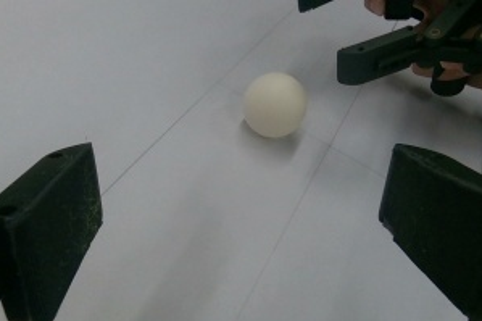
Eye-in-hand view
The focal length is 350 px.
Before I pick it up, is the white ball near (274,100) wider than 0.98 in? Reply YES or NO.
YES.
